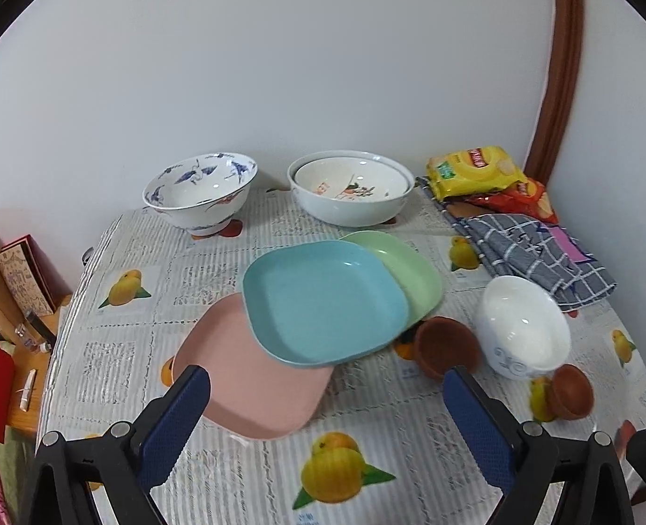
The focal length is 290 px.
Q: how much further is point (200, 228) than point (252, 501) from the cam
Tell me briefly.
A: Estimated 21.7 centimeters.
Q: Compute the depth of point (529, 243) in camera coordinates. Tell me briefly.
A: Estimated at 37.8 centimeters.
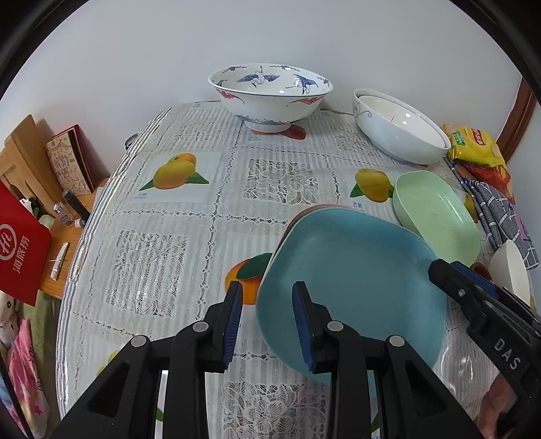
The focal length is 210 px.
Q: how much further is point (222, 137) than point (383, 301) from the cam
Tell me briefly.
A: Estimated 12.5 centimeters.
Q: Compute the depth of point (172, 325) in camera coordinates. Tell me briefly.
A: Estimated at 14.4 centimeters.
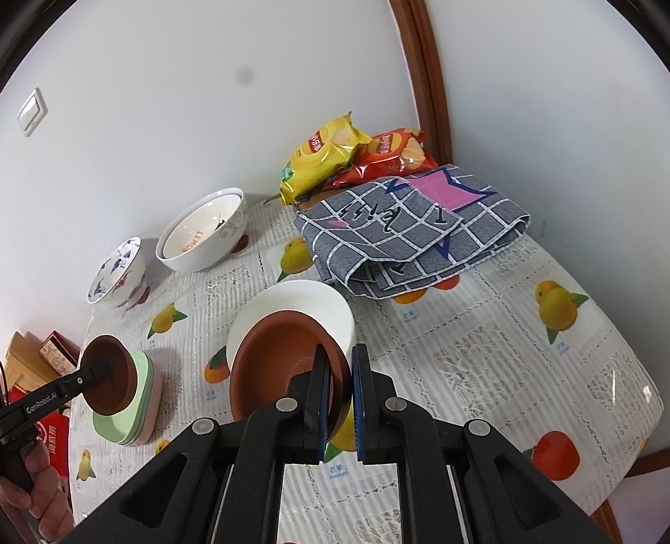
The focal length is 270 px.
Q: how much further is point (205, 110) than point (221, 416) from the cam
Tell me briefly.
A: Estimated 16.5 centimeters.
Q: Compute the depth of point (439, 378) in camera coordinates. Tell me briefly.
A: Estimated at 22.1 centimeters.
